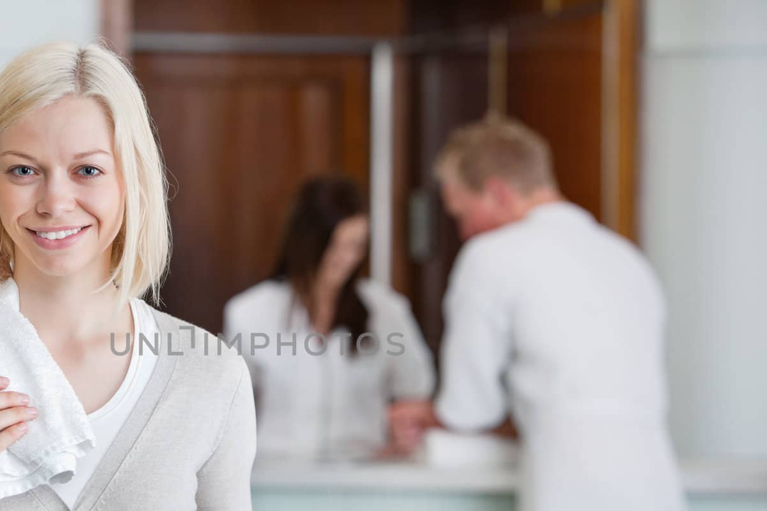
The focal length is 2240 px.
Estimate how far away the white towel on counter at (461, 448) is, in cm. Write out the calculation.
Edges: (421, 447), (516, 456)
Physical span ≈ 20.2 cm
Span in the image = √((516 − 421)² + (456 − 447)²) = 95 px
Distance = focal length × physical span / span in the image = 2240 × 20.2 / 95 = 476.3 cm
